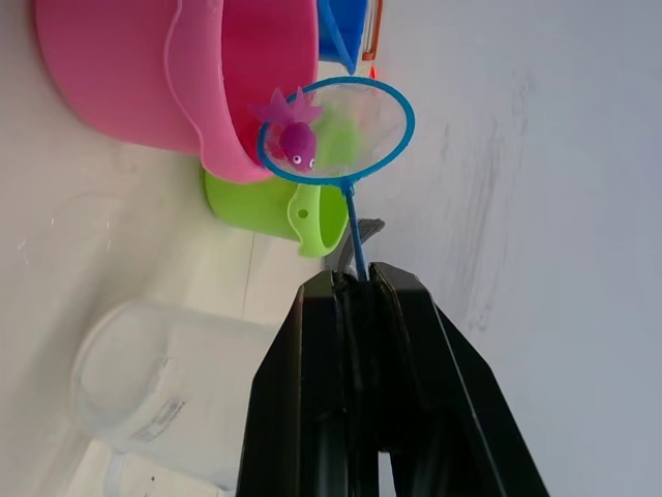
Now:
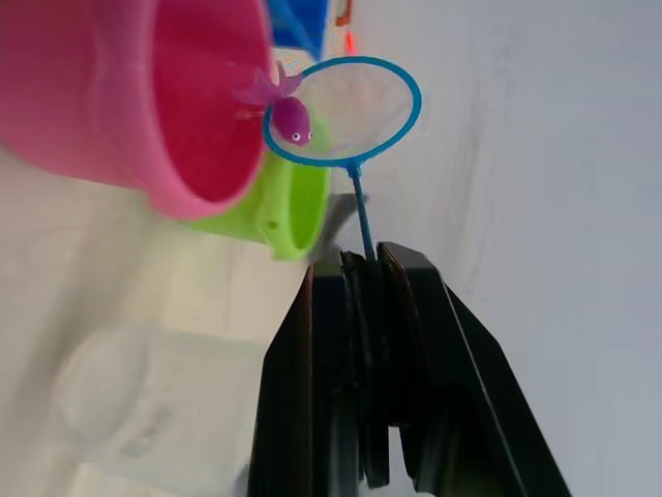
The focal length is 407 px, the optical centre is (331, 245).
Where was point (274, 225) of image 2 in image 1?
[306, 214]
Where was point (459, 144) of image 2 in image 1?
[476, 171]
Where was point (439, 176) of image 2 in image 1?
[455, 202]
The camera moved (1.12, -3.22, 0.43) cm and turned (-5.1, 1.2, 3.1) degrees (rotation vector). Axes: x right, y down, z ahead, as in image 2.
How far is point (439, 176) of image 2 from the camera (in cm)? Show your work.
In image 1: (455, 202)
Lens distortion: small
Corrected for the turn = (455, 202) rotated by (5.1, -1.2, -3.1) degrees = (444, 159)
Parallax in y = 159 − 176 = -17 px
Pixels from centre = 159 − 245 = -86 px
Depth = (focal length × move down − pixels from centre × move ahead) ÷ parallax = (407 × (-3.22) − (-86) × 0.43) ÷ (-17) = (-1310.54 − (-36.98)) ÷ (-17) = -1273.56 ÷ (-17) = 74.9 cm
